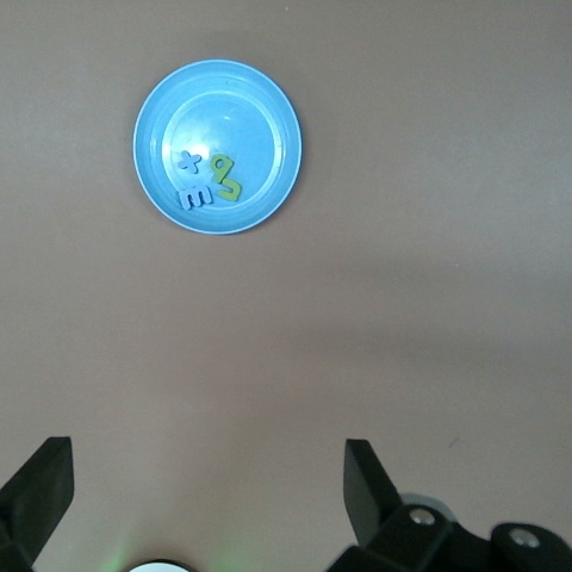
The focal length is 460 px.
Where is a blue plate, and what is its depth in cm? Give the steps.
Pixel: (216, 137)
Opposite edges: (217, 60), (217, 232)
Size in pixels = 232 − 60 = 172 px
Actual size ≈ 19.8 cm
Distance = focal length × actual size ÷ size in pixels = 460 × 19.8 ÷ 172 = 53.0 cm
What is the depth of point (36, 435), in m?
0.653
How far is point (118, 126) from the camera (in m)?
0.564
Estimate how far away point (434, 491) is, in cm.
65.4
